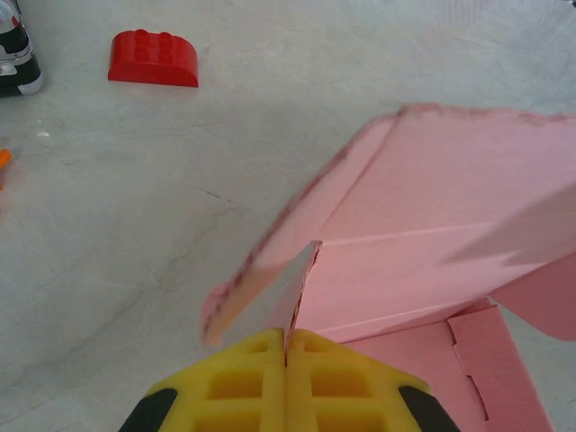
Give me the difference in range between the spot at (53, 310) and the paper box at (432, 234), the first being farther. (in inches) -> 3.2 inches
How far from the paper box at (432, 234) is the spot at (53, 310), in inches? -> 7.3 inches
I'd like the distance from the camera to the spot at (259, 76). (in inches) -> 11.5 inches
